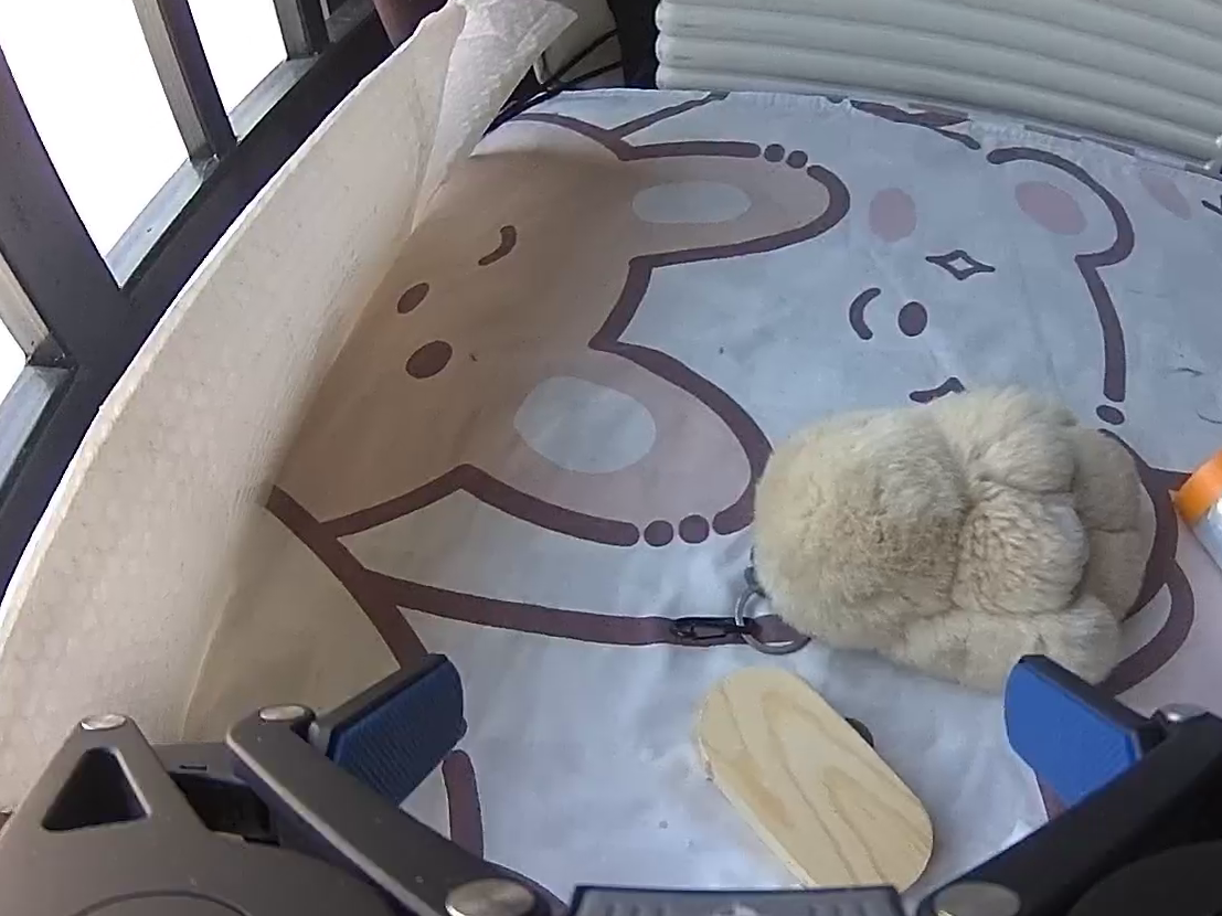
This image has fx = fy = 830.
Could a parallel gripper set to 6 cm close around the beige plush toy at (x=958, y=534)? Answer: No
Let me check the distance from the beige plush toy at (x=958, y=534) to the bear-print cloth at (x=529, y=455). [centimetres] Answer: I get 18.8 cm.
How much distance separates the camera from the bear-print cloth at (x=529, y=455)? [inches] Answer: Looks like 13.8 in.
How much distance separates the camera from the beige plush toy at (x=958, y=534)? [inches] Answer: The depth is 10.2 in.
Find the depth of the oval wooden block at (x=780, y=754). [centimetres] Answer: The camera is 25.5 cm from the oval wooden block at (x=780, y=754).
